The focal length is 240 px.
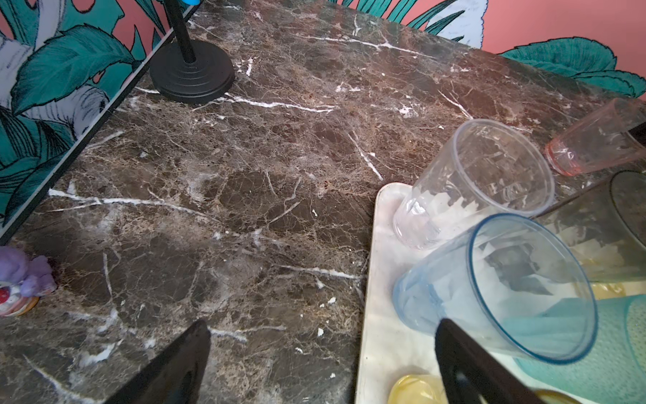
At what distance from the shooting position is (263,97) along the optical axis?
1.197 feet

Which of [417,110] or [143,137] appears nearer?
[143,137]

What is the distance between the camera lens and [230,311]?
0.245 meters

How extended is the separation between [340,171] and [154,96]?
27.8cm

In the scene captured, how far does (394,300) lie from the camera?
0.267 meters

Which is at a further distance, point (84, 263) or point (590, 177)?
point (590, 177)

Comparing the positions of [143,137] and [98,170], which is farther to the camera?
[143,137]

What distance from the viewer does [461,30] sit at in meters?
0.516

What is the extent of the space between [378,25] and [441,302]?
0.518m

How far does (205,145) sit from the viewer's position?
0.315 meters

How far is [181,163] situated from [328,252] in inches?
8.22

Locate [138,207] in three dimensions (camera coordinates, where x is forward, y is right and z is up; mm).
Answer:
(269, -207, -5)

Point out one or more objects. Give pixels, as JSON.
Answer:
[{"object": "small purple figurine", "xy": [12, 280]}]

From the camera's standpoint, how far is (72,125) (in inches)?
12.77

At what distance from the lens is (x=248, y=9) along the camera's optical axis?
446 mm

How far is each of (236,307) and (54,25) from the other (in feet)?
1.209

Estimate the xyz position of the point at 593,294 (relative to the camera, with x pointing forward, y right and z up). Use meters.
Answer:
(0.155, 0.168, -0.054)

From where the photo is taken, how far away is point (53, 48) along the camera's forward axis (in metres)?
0.276
